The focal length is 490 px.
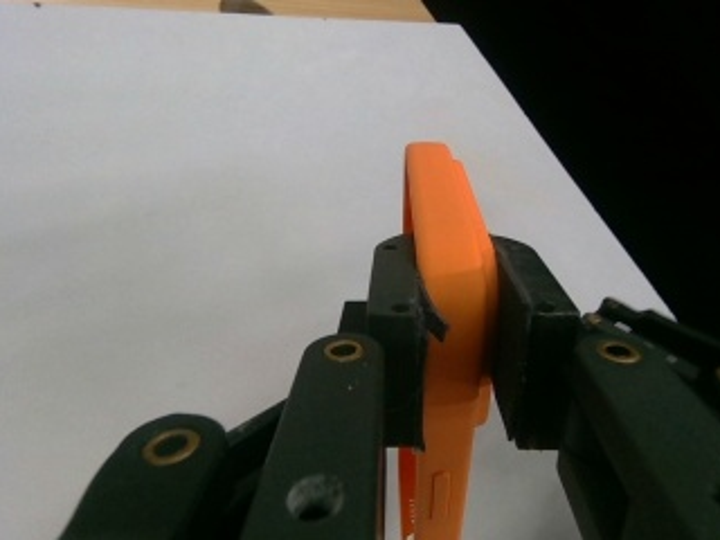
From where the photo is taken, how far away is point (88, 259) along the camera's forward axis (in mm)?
218

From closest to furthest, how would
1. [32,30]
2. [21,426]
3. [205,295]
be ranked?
1. [21,426]
2. [205,295]
3. [32,30]

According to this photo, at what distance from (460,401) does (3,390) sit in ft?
0.561

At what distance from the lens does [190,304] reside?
0.756 feet

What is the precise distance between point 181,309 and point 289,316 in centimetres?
5.2

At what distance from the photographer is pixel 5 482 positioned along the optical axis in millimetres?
171

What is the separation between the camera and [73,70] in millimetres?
258

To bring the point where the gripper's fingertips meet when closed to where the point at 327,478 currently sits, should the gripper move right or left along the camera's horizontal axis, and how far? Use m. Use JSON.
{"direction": "left", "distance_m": 0.023}

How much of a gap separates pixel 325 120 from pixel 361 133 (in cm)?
2.8

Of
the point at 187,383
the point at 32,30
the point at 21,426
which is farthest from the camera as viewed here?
the point at 32,30

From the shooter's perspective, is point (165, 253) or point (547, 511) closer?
point (165, 253)

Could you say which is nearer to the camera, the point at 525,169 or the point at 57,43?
the point at 57,43

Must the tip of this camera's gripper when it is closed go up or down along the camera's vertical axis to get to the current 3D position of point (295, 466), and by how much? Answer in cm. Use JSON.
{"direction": "down", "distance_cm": 1.8}

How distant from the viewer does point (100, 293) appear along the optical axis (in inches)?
8.43

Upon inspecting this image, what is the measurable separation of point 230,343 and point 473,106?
33.4cm

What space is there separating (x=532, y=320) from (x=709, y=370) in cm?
17.1

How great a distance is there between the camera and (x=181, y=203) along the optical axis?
25.3 centimetres

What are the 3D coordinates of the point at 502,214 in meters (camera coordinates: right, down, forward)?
(0.118, -0.045, 0.394)

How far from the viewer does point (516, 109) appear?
496 millimetres

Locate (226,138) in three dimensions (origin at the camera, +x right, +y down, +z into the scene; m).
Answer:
(-0.076, -0.076, 0.287)

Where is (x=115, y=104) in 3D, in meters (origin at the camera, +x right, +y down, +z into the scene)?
(-0.125, -0.085, 0.262)

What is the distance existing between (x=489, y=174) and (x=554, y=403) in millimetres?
360

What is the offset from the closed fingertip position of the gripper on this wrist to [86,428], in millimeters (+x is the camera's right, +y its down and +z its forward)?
(-120, 57, 79)

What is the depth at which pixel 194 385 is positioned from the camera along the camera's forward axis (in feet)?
0.706

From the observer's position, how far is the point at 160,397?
206 millimetres

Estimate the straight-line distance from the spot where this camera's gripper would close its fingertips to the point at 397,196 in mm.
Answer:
233

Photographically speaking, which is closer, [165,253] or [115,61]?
[165,253]
